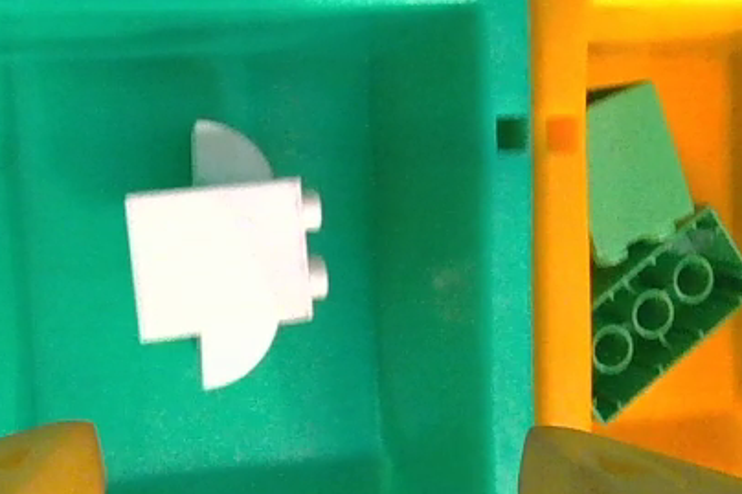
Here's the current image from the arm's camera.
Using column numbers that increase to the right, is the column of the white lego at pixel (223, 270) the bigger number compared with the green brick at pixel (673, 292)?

no

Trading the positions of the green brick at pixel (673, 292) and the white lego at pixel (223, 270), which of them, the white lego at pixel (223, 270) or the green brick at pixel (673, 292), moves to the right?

the white lego

